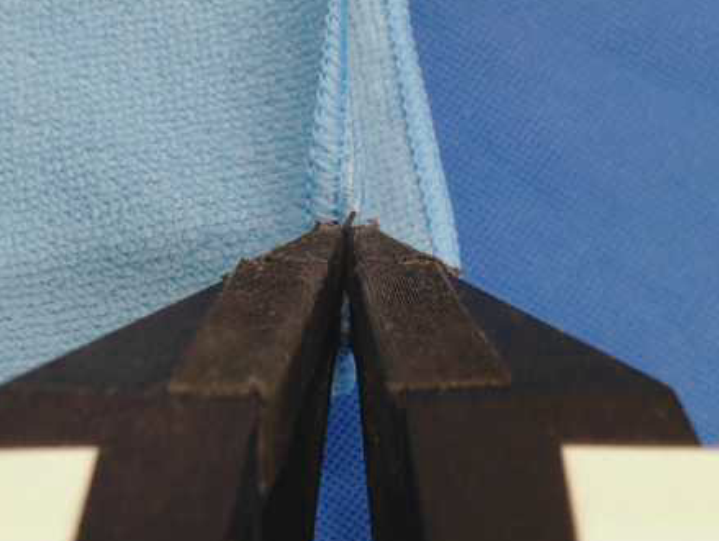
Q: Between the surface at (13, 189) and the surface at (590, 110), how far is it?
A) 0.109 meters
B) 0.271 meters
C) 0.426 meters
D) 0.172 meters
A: A
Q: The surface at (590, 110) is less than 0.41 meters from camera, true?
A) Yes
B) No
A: A
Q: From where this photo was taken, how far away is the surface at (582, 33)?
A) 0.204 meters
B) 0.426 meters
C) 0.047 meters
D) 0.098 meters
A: A
